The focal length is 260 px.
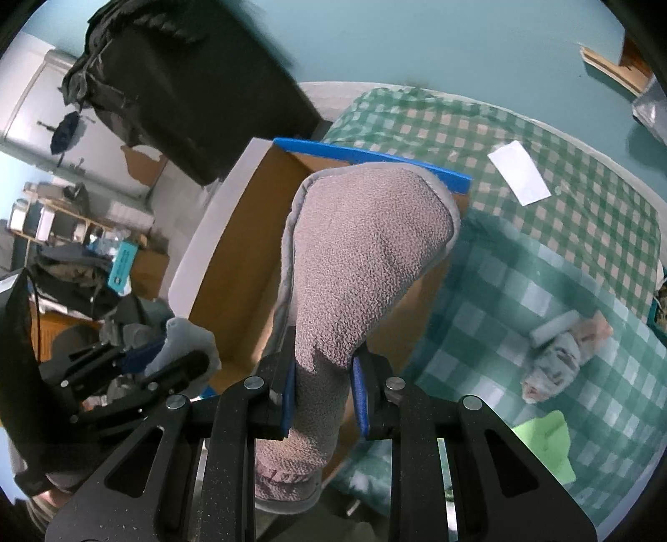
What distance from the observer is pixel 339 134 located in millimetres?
772

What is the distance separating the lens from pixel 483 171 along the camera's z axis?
56.2 centimetres

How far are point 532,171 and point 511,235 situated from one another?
472mm

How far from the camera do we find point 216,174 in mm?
1011

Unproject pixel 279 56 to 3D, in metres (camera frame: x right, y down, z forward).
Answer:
(-0.169, -0.823, 0.727)

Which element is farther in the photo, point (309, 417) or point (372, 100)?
point (372, 100)

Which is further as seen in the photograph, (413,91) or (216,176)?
(216,176)

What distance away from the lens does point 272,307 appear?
1.145ft

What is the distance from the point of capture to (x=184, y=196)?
1.83 metres

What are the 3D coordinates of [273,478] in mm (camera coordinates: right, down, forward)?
(-26, 109, 100)

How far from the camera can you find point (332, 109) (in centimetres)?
98.9

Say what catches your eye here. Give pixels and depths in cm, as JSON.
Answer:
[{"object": "grey fleece slipper", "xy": [366, 250], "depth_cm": 11.2}]

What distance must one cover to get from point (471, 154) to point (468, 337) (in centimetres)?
59.2

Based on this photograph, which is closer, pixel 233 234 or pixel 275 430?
pixel 275 430

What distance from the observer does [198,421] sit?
0.214ft

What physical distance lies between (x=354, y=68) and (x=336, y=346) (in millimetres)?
922

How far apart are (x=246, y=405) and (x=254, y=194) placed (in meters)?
0.26

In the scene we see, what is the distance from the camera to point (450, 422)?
0.06 metres
